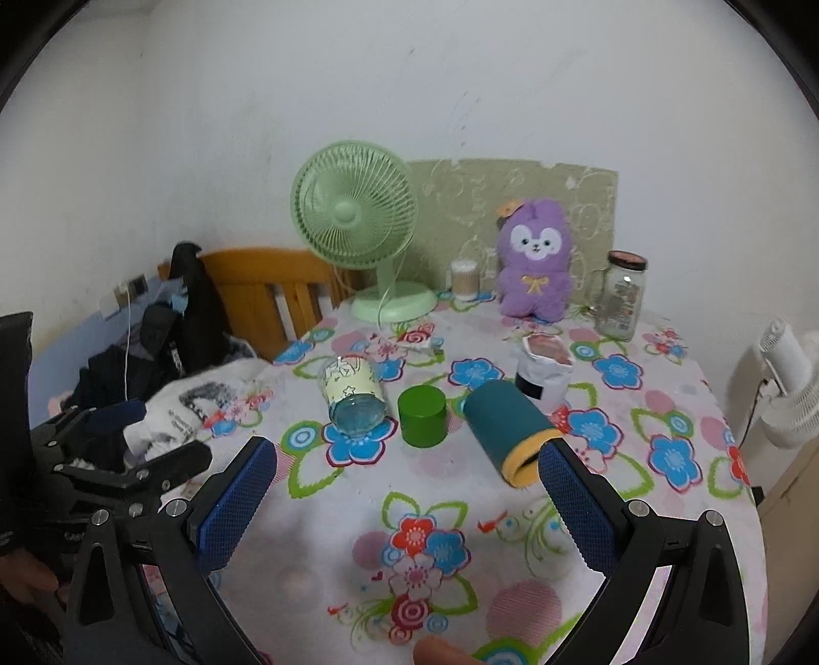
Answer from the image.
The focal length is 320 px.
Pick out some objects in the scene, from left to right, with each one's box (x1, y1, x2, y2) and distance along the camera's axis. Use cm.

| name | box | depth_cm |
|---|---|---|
| black bag | [169, 242, 230, 374] | 82.2 |
| wooden chair | [200, 247, 357, 360] | 83.8 |
| green electric fan | [291, 141, 437, 323] | 43.0 |
| glass jar | [319, 354, 386, 438] | 31.8 |
| green cylinder | [397, 385, 447, 448] | 30.6 |
| teal cylindrical container | [463, 380, 562, 488] | 26.0 |
| purple plush toy | [497, 198, 573, 322] | 49.0 |
| glass mug with lid | [586, 250, 648, 341] | 42.2 |

